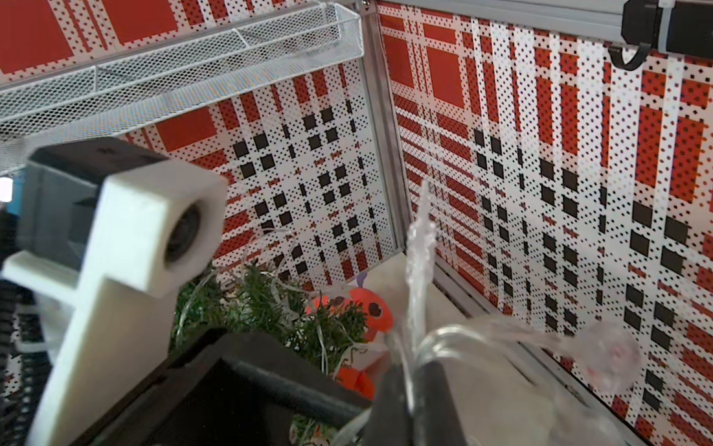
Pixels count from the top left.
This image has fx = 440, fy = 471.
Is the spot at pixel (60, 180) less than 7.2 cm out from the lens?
No

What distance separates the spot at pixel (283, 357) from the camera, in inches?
About 7.3 in

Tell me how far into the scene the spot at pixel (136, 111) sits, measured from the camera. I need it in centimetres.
About 52.3 cm

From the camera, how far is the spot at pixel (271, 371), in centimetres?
About 17.9 cm

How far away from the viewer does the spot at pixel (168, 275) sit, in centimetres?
About 13.9 cm

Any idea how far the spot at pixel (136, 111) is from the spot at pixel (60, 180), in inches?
About 17.4 in

